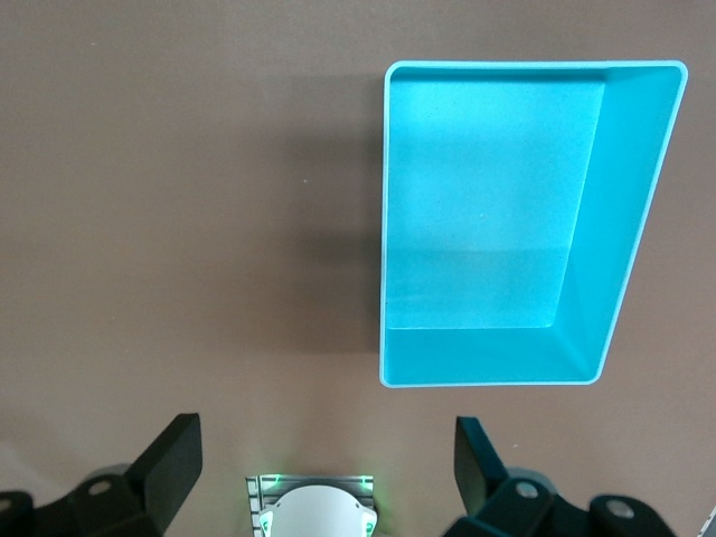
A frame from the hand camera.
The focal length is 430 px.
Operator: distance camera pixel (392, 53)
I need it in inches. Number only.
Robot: 16.6
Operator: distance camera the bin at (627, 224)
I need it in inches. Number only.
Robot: 16.1
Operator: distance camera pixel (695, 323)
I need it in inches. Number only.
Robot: 22.0
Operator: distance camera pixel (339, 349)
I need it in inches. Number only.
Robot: 22.3
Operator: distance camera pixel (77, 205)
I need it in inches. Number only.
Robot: 18.9
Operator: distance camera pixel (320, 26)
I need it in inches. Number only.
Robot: 16.2
